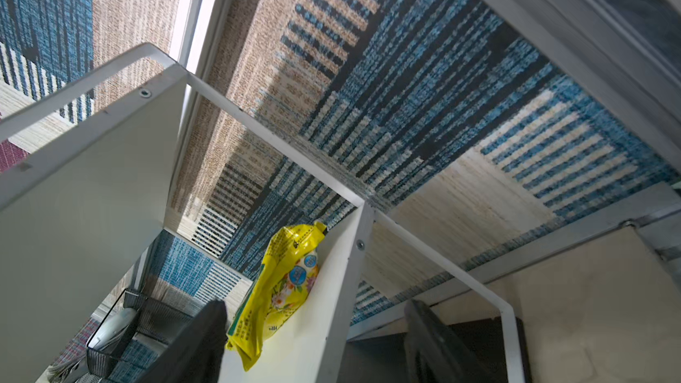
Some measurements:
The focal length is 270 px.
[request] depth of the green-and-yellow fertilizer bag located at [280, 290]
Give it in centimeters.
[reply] Estimated at 20.8 cm.
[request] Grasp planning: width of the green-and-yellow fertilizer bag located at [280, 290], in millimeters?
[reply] Maybe 40 mm.
